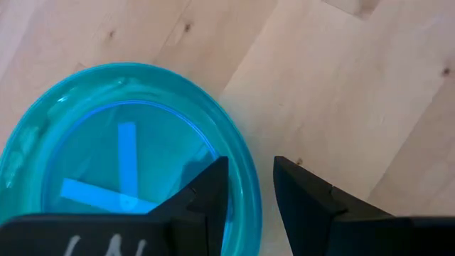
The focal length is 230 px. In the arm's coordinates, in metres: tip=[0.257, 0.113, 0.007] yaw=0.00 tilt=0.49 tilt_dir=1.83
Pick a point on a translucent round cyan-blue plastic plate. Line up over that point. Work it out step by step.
Translucent round cyan-blue plastic plate: pixel (117, 137)
Spot straight below the gripper: (251, 169)
Offset right in the picture ≈ -0.080 m
Offset up in the picture ≈ 0.018 m
Picture right, in the arm's axes = (cos(yaw), sin(yaw)) = (cos(0.00), sin(0.00)) = (1.000, 0.000)
Picture up, in the arm's axes = (-sin(yaw), cos(yaw)) = (0.000, 1.000)
Move = offset right × picture right + offset up × picture up = -0.080 × (1.000, 0.000) + 0.018 × (0.000, 1.000) = (-0.080, 0.018) m
Target = tip + move = (0.257, 0.113) + (-0.080, 0.018) = (0.177, 0.131) m
Length of the move = √((-0.080)² + 0.018²) = 0.082 m
Already lined up (within 0.02 m)? 0.082 ≥ 0.02, so no
